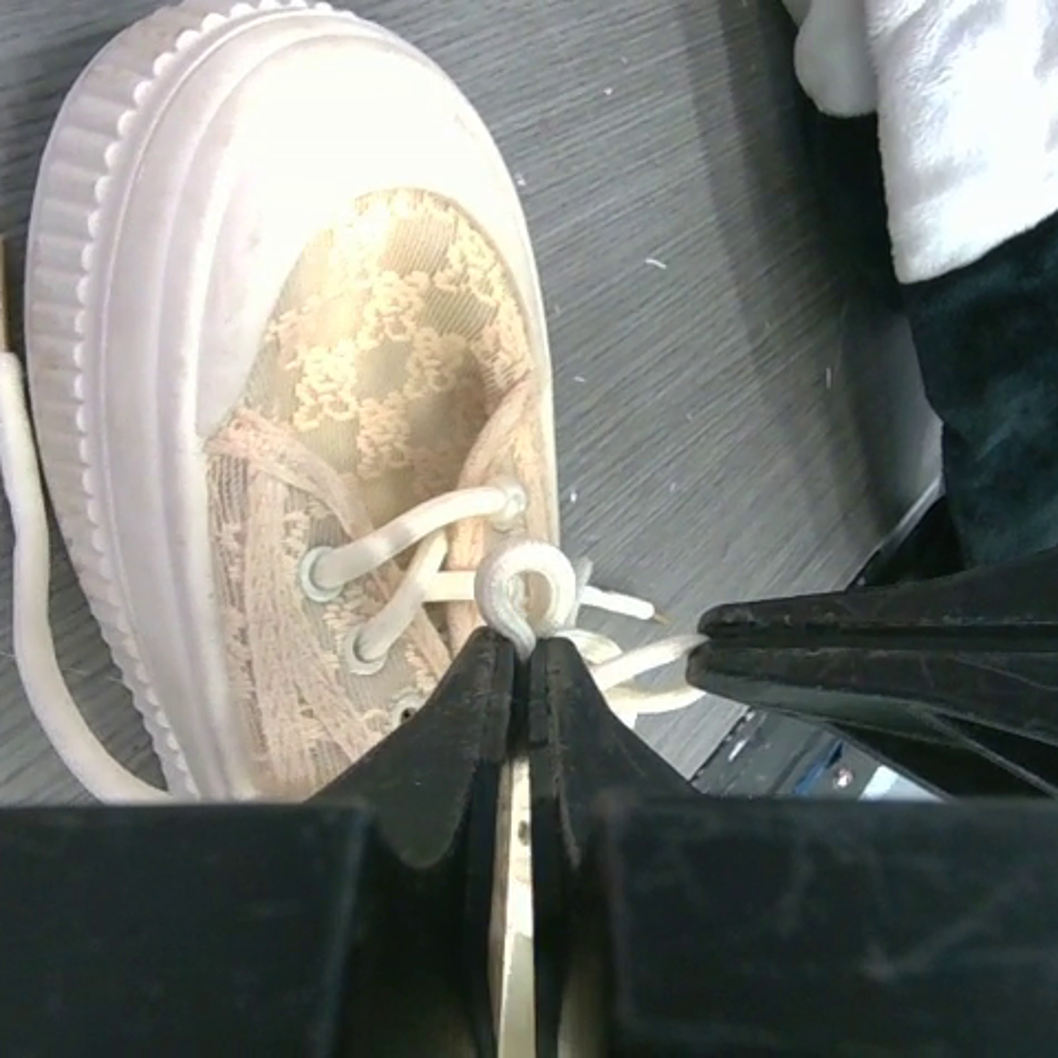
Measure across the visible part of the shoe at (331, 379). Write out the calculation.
Actual size ≈ 10.0 cm
Endpoints: (1, 457), (546, 329)
Size in the image = √((546 − 1)² + (457 − 329)²) = 560 px
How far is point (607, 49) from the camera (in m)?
0.26
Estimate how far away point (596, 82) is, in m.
0.26
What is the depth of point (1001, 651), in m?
0.14
